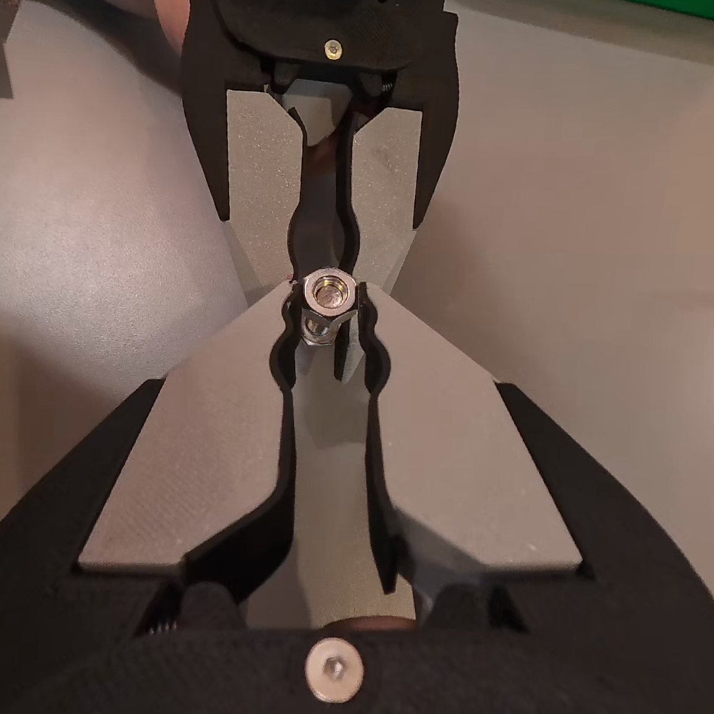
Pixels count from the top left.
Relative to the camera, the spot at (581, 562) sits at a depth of 67 millimetres.
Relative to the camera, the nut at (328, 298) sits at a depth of 151 millimetres.
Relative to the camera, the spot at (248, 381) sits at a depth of 94 millimetres.
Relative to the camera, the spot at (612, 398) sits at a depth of 257 millimetres.
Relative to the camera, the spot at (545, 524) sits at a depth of 71 millimetres.
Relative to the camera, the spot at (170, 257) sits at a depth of 238 millimetres.
